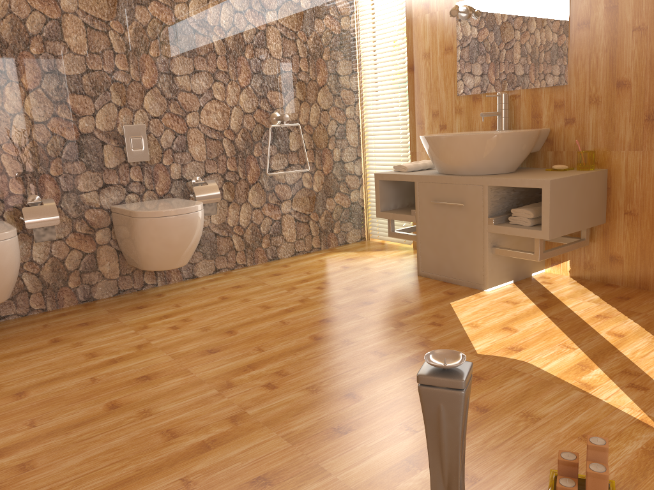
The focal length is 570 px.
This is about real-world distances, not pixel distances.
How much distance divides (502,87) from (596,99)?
539mm

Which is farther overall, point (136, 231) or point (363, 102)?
point (363, 102)

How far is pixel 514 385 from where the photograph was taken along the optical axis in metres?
1.83

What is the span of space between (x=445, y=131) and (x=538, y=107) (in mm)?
644

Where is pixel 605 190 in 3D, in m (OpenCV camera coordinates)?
(1.36, -0.27, 2.76)

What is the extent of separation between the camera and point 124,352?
233cm

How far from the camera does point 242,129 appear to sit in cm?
350

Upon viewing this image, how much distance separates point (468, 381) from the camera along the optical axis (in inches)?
36.1

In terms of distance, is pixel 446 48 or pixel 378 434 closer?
pixel 378 434

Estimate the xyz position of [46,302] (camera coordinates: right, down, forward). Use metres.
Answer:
(-1.46, 0.30, 2.94)

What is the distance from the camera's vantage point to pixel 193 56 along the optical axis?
3.25 meters

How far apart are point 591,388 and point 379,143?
2528mm

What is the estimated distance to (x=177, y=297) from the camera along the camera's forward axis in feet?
10.1

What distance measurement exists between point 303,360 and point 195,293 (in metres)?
1.20

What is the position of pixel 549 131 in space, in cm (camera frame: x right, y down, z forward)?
(116, -59, 295)

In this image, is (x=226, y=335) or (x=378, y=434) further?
(x=226, y=335)

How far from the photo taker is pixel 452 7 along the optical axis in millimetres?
3163

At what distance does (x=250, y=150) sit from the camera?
3551 mm

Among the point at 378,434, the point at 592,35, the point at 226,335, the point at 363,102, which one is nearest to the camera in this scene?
the point at 378,434

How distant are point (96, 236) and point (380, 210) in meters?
1.60

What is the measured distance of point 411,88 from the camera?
3657 millimetres

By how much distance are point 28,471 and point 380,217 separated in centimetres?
229

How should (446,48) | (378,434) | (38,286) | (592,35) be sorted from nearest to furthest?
1. (378,434)
2. (592,35)
3. (38,286)
4. (446,48)
